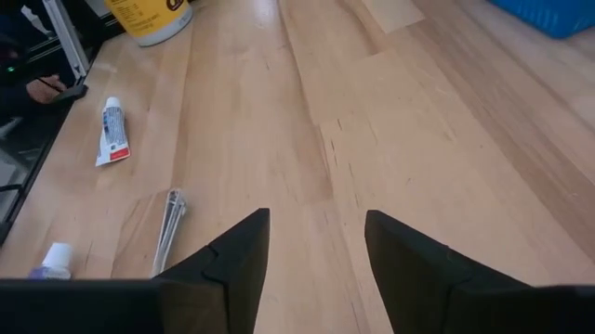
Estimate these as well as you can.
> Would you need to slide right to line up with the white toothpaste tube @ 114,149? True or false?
false
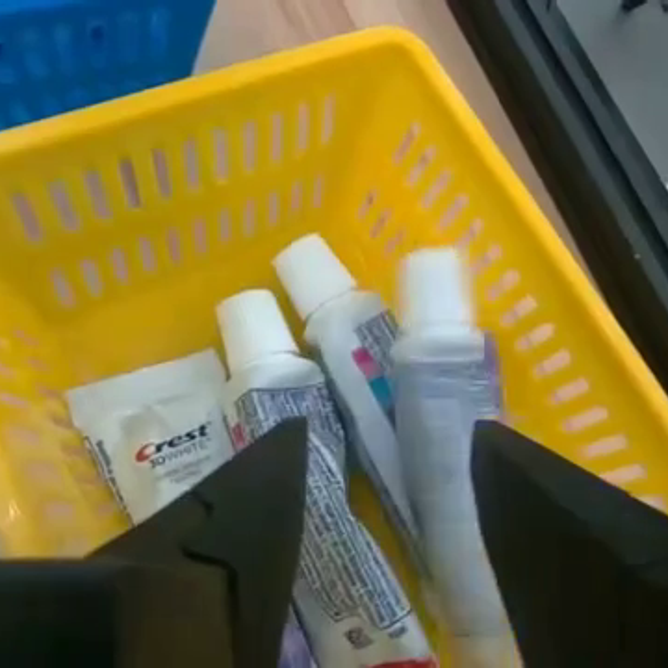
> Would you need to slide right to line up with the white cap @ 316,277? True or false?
false
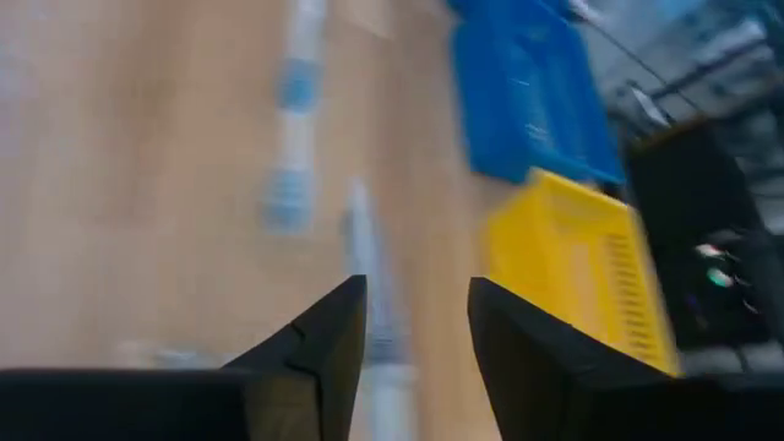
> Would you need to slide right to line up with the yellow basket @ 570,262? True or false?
true
